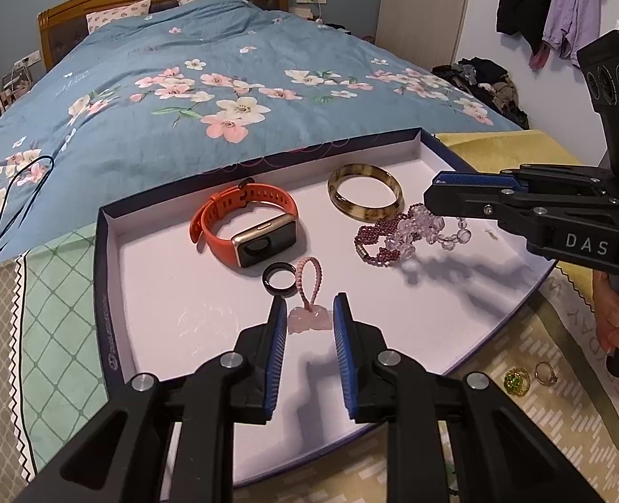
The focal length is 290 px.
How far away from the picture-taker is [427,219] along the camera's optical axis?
0.176 metres

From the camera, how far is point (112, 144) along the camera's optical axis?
344mm

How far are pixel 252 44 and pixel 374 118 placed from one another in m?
0.727

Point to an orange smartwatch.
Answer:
(248, 226)

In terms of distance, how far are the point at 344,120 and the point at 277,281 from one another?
38.0 centimetres

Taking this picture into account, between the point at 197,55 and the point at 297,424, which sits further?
the point at 197,55

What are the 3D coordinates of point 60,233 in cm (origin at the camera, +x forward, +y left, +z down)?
(26.2, 30.3, -1.4)

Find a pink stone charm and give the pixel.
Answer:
[309, 320]

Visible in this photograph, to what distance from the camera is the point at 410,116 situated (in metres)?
0.523

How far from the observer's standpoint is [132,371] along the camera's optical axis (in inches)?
5.10

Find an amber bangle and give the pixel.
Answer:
[365,197]

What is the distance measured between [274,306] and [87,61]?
1454 mm

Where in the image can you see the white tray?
(103, 255)

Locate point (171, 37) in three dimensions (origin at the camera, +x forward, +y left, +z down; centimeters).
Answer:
(91.5, 60.0, -90.5)

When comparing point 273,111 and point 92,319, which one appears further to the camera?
point 273,111

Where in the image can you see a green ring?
[516,381]

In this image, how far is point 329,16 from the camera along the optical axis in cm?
178.7

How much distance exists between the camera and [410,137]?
0.870ft

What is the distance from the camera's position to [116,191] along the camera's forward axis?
1.023ft

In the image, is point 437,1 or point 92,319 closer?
point 92,319

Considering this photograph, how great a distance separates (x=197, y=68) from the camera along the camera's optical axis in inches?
24.13

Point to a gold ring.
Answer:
(545, 372)

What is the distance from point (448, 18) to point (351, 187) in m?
2.045
